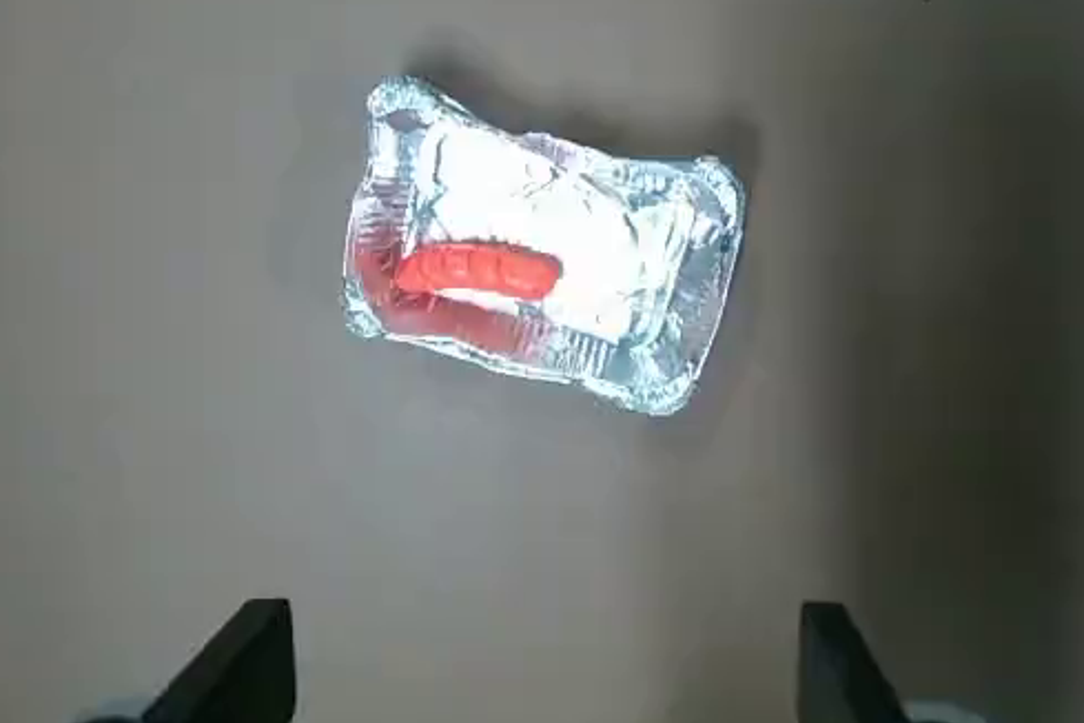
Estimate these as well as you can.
The real-world width of the crinkled silver foil pan is close to 143mm.
A ruler laid along the crinkled silver foil pan would read about 231mm.
The z-distance from the camera to the red-orange sausage is 535mm.
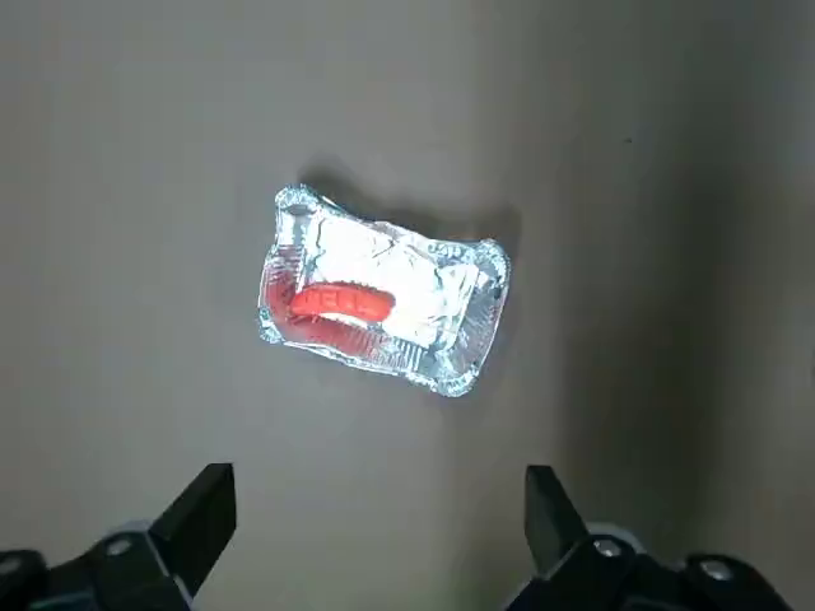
The real-world width of the red-orange sausage is close to 32mm.
A ruler laid along the red-orange sausage would read about 102mm.
The z-distance from the camera to the red-orange sausage is 495mm.
